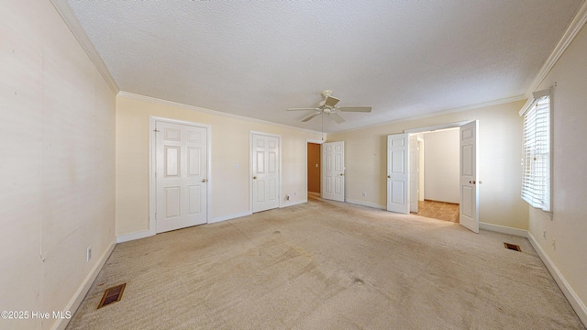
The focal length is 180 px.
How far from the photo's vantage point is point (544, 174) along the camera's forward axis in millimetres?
2242

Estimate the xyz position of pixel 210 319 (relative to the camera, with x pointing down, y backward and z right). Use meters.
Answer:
(1.28, -1.48, -0.69)

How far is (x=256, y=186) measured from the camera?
4.66 meters

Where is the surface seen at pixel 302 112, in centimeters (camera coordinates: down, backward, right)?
(-118, -397, 19)

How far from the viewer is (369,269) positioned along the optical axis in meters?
2.14

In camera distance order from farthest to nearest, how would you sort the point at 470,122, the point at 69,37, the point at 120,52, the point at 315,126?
the point at 315,126 → the point at 470,122 → the point at 120,52 → the point at 69,37

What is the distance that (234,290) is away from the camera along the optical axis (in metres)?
1.81

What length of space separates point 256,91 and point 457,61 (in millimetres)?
2629

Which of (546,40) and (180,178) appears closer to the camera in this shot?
(546,40)

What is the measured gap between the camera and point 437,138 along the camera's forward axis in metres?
6.01

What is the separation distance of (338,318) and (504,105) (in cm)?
456

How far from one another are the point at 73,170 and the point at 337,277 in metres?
2.81

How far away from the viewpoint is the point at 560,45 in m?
1.78

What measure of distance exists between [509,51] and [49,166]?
432 centimetres

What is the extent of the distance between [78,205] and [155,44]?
1.73m

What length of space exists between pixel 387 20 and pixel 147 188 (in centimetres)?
408

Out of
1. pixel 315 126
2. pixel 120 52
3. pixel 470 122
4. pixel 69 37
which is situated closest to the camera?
pixel 69 37

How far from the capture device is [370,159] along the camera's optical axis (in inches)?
209

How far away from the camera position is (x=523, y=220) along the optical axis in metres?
3.10

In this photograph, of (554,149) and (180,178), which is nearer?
(554,149)

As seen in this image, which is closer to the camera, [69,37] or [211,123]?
[69,37]

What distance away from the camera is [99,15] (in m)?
1.43

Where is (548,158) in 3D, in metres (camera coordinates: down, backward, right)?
(-0.08, -2.15, 3.07)
